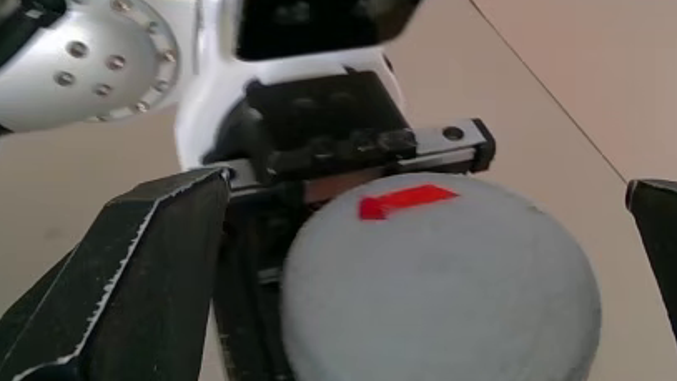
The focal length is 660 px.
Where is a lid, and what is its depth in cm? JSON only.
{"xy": [443, 301], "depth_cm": 9.3}
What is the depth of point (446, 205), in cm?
11.1
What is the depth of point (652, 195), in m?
0.095
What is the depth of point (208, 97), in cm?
15.9
